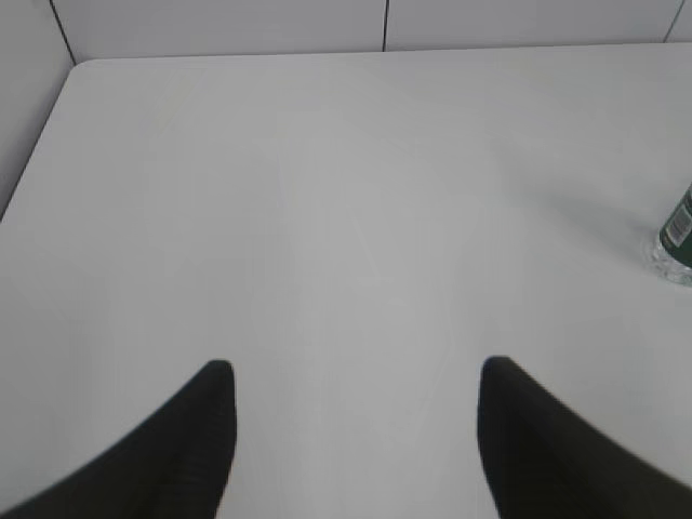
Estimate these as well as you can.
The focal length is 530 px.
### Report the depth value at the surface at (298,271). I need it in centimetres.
I'd say 47 centimetres.

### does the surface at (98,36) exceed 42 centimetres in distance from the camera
Yes

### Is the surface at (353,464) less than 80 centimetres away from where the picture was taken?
Yes

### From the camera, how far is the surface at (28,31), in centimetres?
60 centimetres, roughly.

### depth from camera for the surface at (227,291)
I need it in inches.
Around 18 inches.

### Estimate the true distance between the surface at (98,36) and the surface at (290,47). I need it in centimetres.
It's about 24 centimetres.

